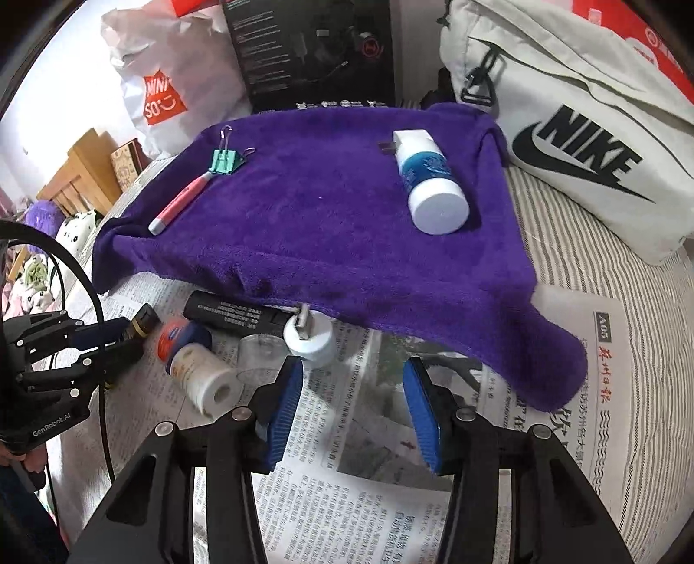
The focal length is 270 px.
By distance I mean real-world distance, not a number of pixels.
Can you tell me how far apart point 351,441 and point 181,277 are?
16.0 centimetres

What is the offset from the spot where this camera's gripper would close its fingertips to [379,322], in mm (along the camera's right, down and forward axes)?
(12, -23, 1)

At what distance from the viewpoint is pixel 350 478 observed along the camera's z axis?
0.103 m

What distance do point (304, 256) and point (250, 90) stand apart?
0.312 metres

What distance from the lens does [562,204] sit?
18.1 centimetres

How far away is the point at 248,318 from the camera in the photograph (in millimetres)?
140

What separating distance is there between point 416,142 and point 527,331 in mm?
155

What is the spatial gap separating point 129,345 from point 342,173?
8.50 inches

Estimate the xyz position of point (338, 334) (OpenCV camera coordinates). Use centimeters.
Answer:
(-0.7, 2.2, 14.2)

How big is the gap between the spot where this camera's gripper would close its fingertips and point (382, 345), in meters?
0.019

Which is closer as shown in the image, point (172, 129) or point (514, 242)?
point (514, 242)

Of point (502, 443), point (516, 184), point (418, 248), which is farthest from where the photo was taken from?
point (516, 184)

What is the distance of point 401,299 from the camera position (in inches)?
4.37

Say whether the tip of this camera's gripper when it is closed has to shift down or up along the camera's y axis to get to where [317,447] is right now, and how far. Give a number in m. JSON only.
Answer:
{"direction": "down", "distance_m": 0.037}

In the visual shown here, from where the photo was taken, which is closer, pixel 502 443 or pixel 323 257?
pixel 502 443

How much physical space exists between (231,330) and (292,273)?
0.174 ft

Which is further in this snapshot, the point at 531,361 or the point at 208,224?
the point at 208,224

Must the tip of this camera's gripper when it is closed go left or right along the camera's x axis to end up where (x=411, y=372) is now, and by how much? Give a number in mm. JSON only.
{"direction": "right", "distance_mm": 23}

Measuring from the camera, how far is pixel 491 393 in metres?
0.115

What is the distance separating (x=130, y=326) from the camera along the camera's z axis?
148 millimetres

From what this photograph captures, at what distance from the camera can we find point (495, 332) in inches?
4.05

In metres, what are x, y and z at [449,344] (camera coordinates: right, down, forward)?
(0.048, 0.024, 0.124)

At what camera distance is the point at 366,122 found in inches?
8.95

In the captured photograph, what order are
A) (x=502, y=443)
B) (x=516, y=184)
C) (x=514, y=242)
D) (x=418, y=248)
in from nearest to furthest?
(x=502, y=443) < (x=514, y=242) < (x=418, y=248) < (x=516, y=184)

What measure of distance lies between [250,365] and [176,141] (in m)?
0.396

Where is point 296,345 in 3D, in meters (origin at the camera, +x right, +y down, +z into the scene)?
(-0.025, 0.023, 0.116)

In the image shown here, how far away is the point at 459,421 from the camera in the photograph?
0.072 metres
